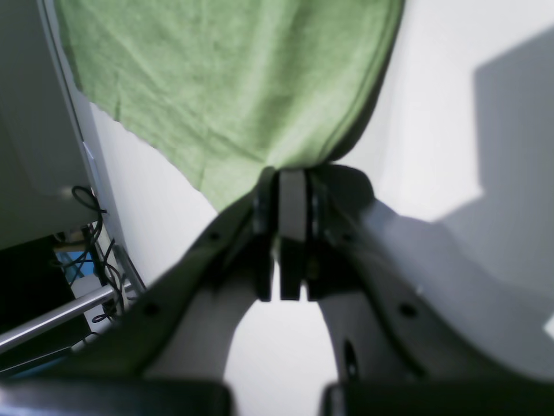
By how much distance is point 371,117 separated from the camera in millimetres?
94

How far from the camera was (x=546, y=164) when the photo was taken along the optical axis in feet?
0.224

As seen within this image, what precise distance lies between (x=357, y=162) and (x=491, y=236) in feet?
0.145

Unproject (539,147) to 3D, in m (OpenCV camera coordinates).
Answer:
(0.059, -0.014, 0.068)

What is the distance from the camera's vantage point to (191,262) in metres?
0.077

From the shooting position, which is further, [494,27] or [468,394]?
[494,27]

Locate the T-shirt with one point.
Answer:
(225,86)

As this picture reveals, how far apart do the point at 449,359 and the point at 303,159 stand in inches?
3.07

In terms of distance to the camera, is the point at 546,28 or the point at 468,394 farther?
the point at 546,28

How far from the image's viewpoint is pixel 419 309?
63 mm

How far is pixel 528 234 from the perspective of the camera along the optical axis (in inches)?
3.00

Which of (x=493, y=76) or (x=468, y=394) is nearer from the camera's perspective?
(x=468, y=394)

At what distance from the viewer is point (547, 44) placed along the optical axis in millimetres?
61

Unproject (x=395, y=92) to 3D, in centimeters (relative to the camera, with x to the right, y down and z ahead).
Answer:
(3.3, -3.2, 8.7)

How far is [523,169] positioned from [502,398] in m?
0.056

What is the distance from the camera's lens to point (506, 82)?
68mm

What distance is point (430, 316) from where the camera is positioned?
62mm
